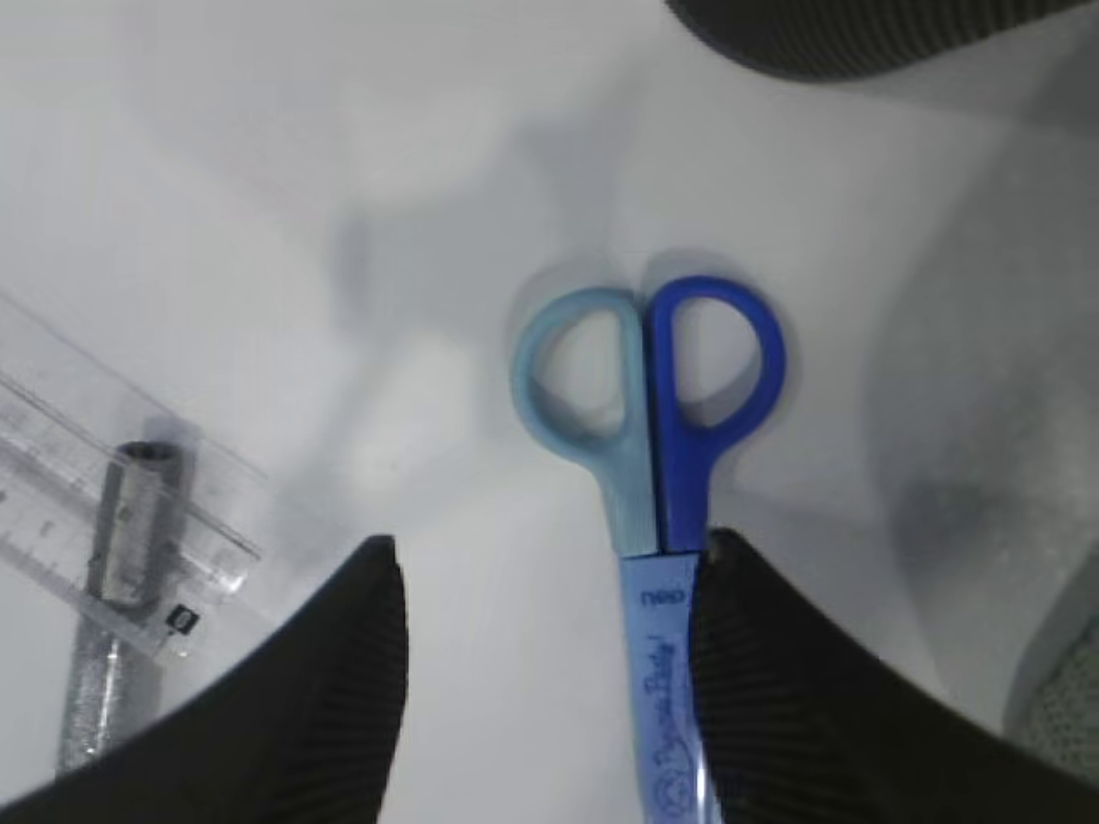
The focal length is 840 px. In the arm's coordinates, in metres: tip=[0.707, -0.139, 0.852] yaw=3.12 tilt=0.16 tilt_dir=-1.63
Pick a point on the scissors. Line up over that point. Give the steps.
Scissors: pixel (651, 431)
Spot straight below the gripper: (539, 447)
Error right in the picture ~ 0.022 m
Error up in the picture ~ 0.002 m
Picture right, in the arm's axes = (cos(yaw), sin(yaw)) = (cos(3.12), sin(3.12)) = (-1.000, 0.022)
Picture up, in the arm's axes = (-sin(yaw), cos(yaw)) = (-0.022, -1.000)
Move = error right * picture right + error up * picture up = 0.022 * (-1.000, 0.022) + 0.002 * (-0.022, -1.000) = (-0.022, -0.002) m
New position = tip + move = (0.707, -0.139) + (-0.022, -0.002) = (0.685, -0.141) m
Length of the move = sqrt((-0.022)**2 + (-0.002)**2) = 0.022 m
Lined up before the move (within 0.02 m)? 0.022 >= 0.02, so no
